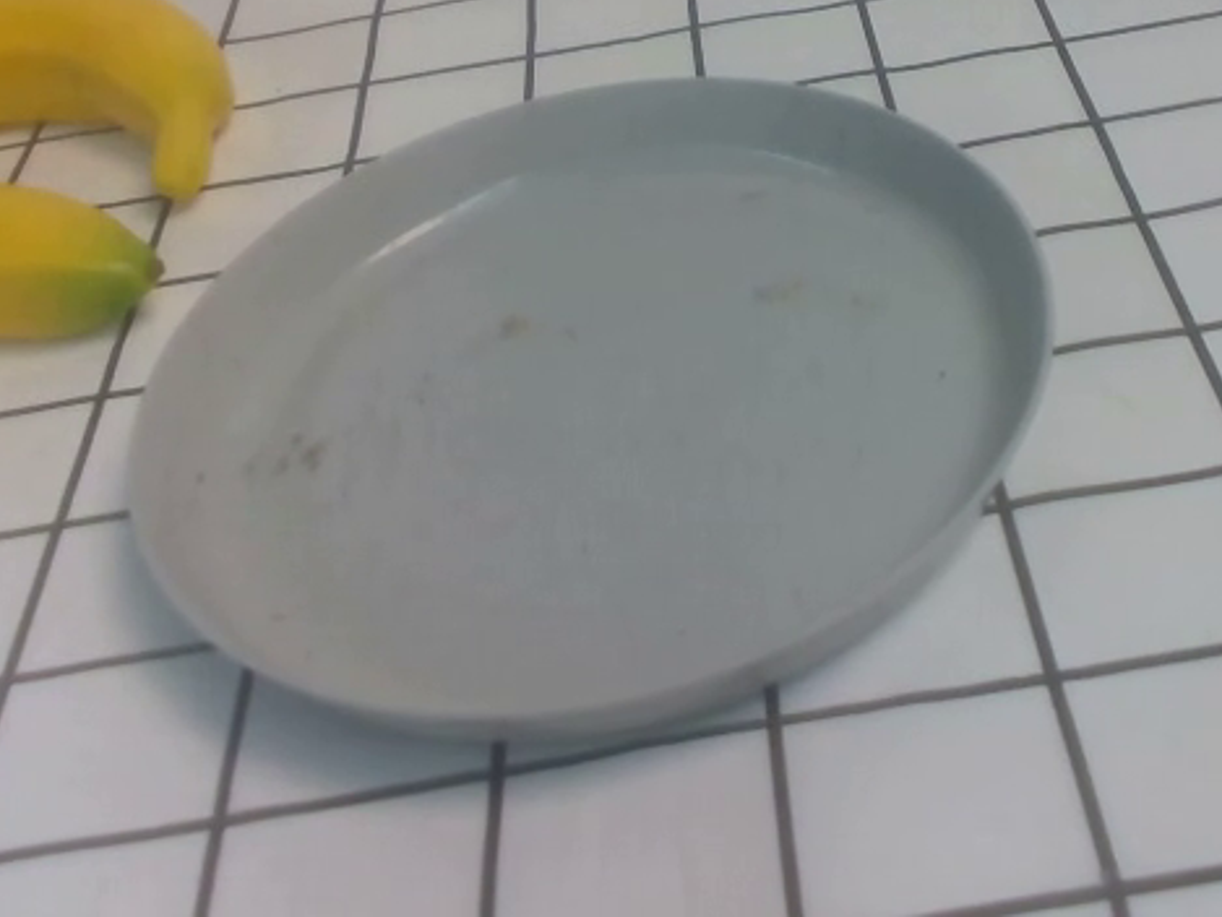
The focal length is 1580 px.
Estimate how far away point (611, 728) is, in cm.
26.7
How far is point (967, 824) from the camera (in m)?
0.255
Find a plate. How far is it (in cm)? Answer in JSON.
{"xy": [595, 410], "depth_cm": 33.9}
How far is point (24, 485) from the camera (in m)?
0.348
